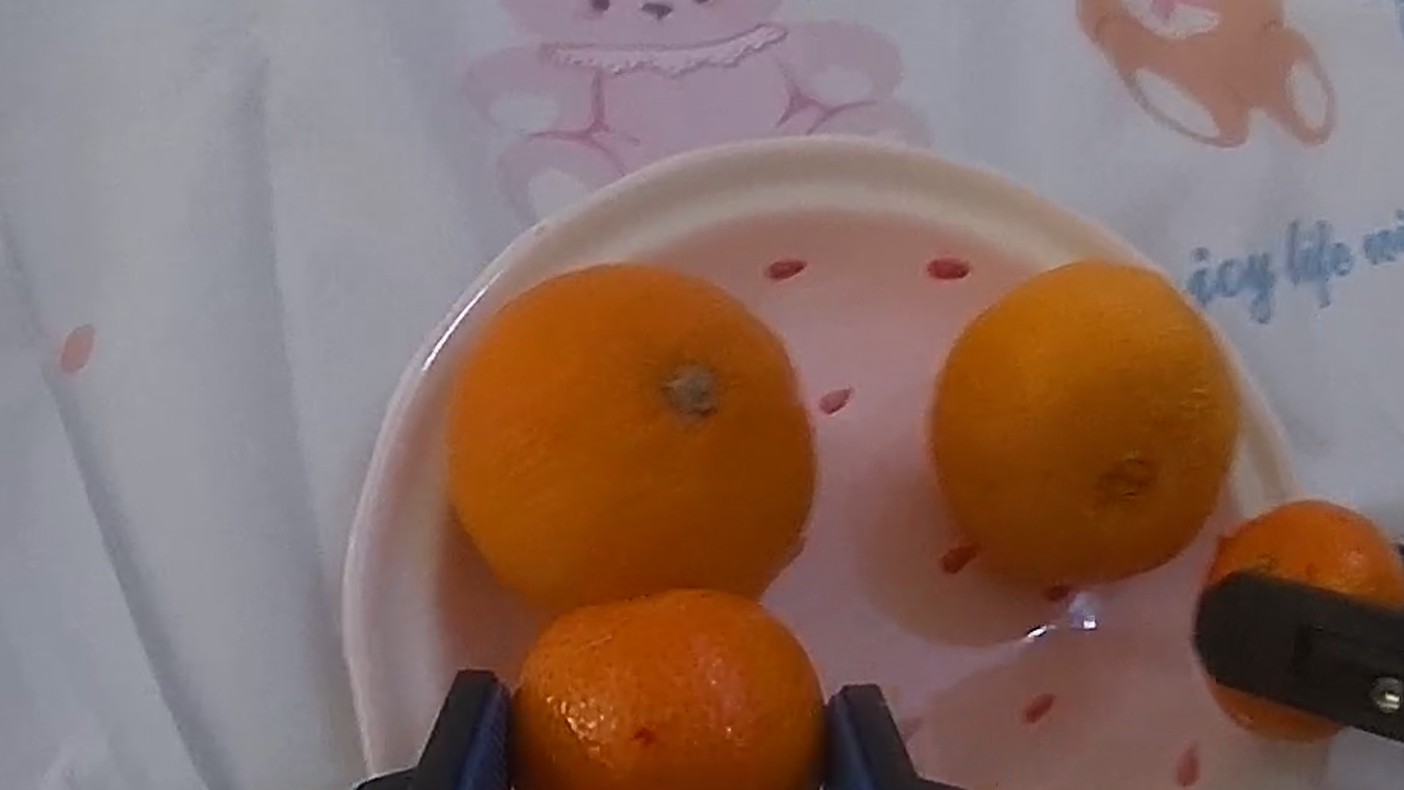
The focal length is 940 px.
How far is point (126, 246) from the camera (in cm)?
18.3
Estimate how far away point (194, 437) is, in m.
0.171
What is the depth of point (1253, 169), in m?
0.218
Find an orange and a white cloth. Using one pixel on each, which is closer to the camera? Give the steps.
Orange: at (628, 423), depth ~ 13.4 cm
White cloth: at (31, 156), depth ~ 18.7 cm
Comparison: 13.4 < 18.7
Closer: orange
